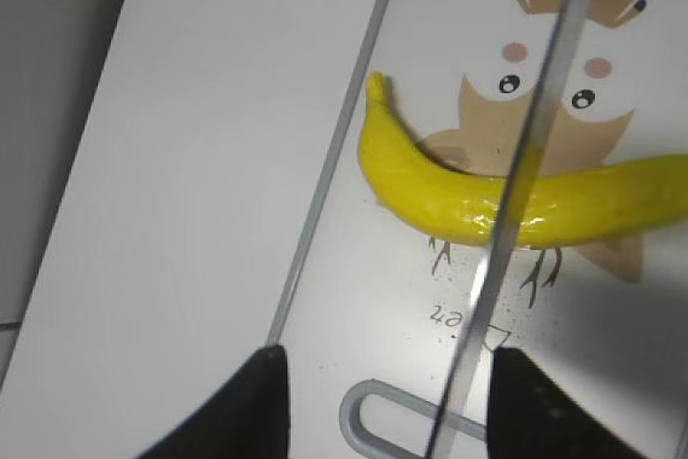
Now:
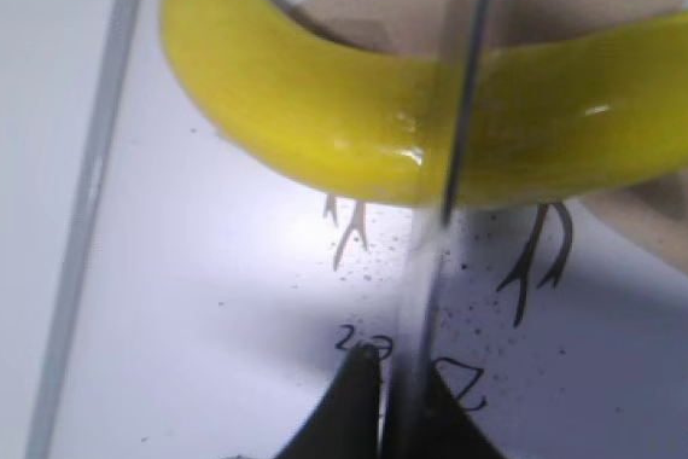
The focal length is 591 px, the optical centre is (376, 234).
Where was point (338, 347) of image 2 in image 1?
[431, 317]
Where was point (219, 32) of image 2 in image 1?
[385, 153]
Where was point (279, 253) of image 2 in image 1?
[403, 264]
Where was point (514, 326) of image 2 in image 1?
[529, 308]
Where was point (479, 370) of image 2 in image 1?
[509, 332]
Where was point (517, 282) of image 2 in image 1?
[530, 283]
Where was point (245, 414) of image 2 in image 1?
[379, 354]
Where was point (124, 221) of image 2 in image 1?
[324, 246]
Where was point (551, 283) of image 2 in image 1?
[549, 284]
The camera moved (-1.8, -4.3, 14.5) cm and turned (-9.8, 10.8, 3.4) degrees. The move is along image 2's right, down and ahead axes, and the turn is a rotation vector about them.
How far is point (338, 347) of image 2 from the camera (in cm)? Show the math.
Same point in image 1: (431, 317)
Lens distortion: small
With the camera's turn undone = (431, 317) rotated by (9.8, -10.8, -3.4) degrees = (321, 215)
Shift in y = 215 − 347 = -132 px
Pixels from centre = 215 − 234 = -19 px
Depth = (focal length × move down − pixels from centre × move ahead) / shift = (591 × (-4.3) − (-19) × 14.5) / (-132) = (-2541.3 − (-275.5)) / (-132) = -2265.8 / (-132) = 17.2 cm
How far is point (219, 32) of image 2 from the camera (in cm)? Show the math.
Same point in image 1: (385, 153)
Lens distortion: small
With the camera's turn undone = (385, 153) rotated by (9.8, -10.8, -3.4) degrees = (262, 47)
Shift in x = 262 − 219 = 43 px
Pixels from centre = 262 − 376 = -114 px
Depth = (focal length × move right − pixels from centre × move ahead) / shift = (591 × (-1.8) − (-114) × 14.5) / 43 = (-1063.8 − (-1653)) / 43 = 589.2 / 43 = 13.7 cm
